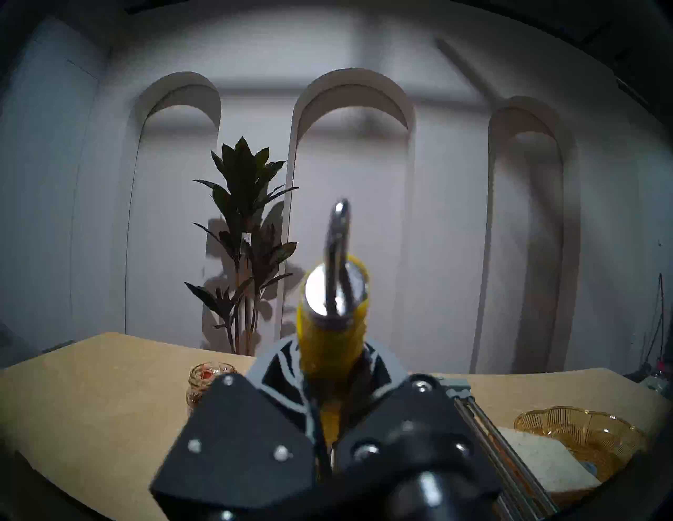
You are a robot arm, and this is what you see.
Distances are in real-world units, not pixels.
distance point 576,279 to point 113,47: 419 cm
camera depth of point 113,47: 161 cm
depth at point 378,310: 179 cm
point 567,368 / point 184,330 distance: 287 cm
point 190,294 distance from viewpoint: 181 cm
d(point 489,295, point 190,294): 218 cm
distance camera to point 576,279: 155 cm
